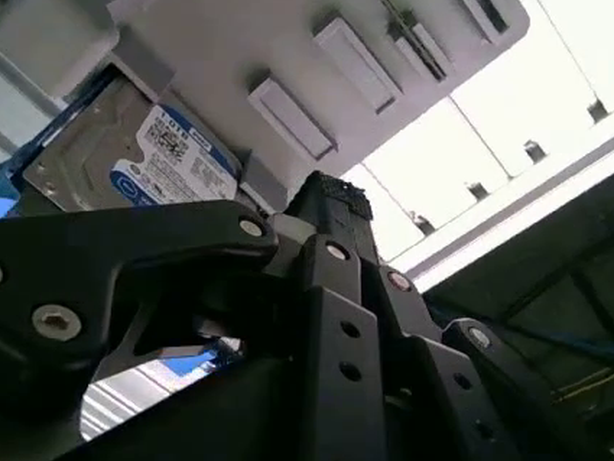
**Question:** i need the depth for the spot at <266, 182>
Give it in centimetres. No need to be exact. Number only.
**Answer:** 33

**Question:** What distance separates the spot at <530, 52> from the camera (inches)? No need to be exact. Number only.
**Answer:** 12

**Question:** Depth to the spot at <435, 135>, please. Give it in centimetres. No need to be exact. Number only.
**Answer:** 34

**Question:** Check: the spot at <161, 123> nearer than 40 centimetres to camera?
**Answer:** Yes.

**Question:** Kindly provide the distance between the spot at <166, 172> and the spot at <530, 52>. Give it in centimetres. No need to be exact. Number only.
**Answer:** 21

